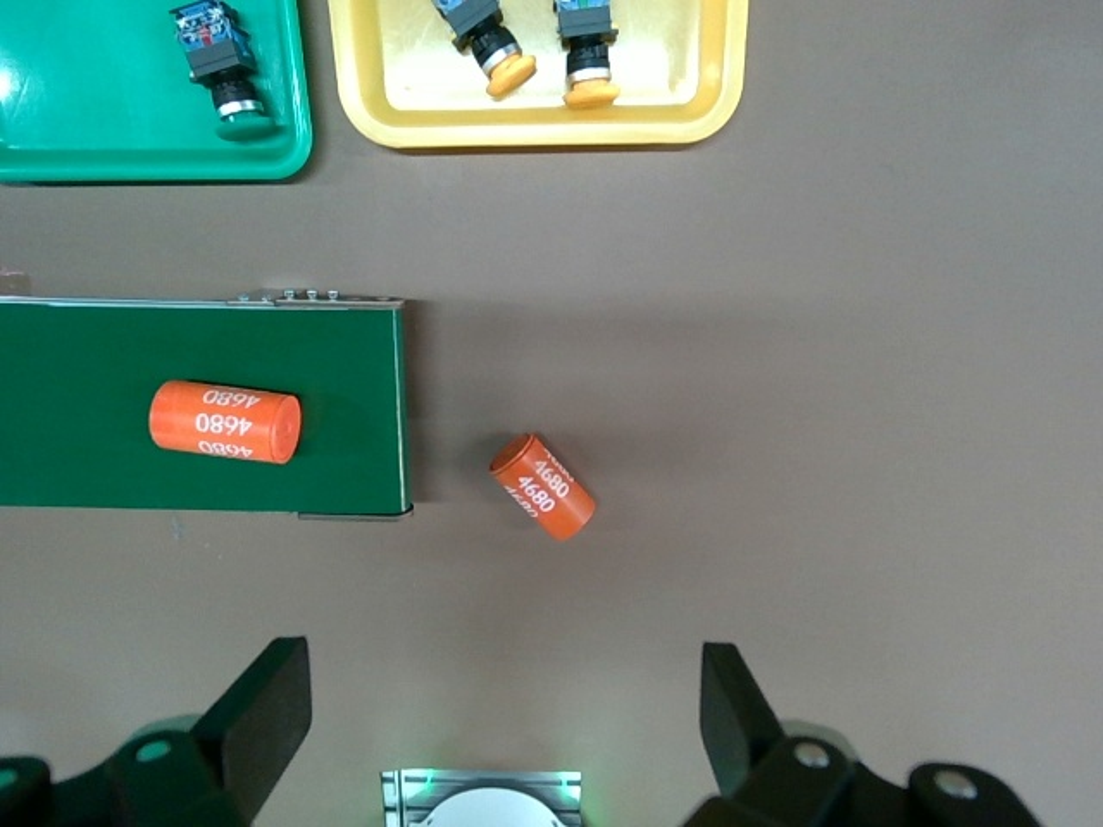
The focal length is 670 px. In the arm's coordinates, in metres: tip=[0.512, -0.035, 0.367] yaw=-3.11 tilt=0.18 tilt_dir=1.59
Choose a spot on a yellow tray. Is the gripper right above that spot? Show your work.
Yellow tray: at (411, 93)
Going straight down, the gripper lands at: (536, 355)
Gap right in the image ≈ -0.082 m
Gap up in the image ≈ 0.186 m
Image right, in the arm's axes = (cos(yaw), sin(yaw)) = (cos(-3.11), sin(-3.11)) = (-1.000, -0.032)
Image up, in the arm's axes = (-sin(yaw), cos(yaw)) = (0.032, -1.000)
Move = gap right · image right + gap up · image up = -0.082 · (-1.000, -0.032) + 0.186 · (0.032, -1.000) = (0.088, -0.183) m
Goal = tip + move = (0.512, -0.035) + (0.088, -0.183) = (0.600, -0.218) m
Length of the move = √(0.088² + (-0.183)²) = 0.203 m
Lined up (within 0.02 m)? 0.203 ≥ 0.02, so no
